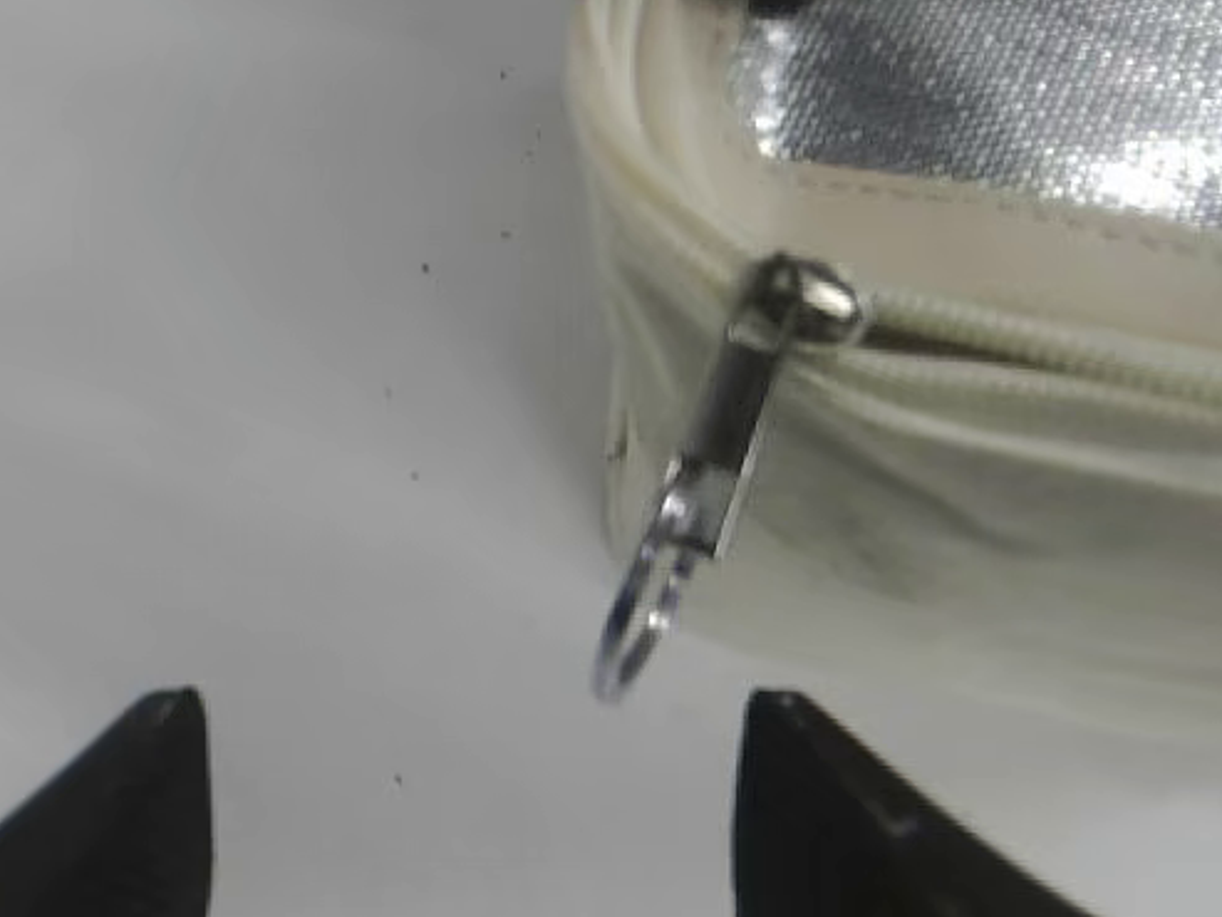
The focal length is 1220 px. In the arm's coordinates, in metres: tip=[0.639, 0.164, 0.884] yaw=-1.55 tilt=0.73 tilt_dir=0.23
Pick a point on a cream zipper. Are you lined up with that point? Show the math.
Cream zipper: pixel (1037, 345)
Where the gripper would land if it went straight down: (578, 840)
Gap right in the picture ≈ 0.056 m
Gap up in the picture ≈ 0.041 m
Picture right, in the arm's axes = (cos(yaw), sin(yaw)) = (cos(-1.55), sin(-1.55)) = (0.021, -1.000)
Picture up, in the arm's axes = (-sin(yaw), cos(yaw)) = (1.000, 0.021)
Move = gap right × picture right + gap up × picture up = 0.056 × (0.021, -1.000) + 0.041 × (1.000, 0.021) = (0.042, -0.055) m
Target = tip + move = (0.639, 0.164) + (0.042, -0.055) = (0.681, 0.109) m
Distance to move = √(0.042² + (-0.055)²) = 0.069 m
Lined up (within 0.02 m)? 0.069 ≥ 0.02, so no
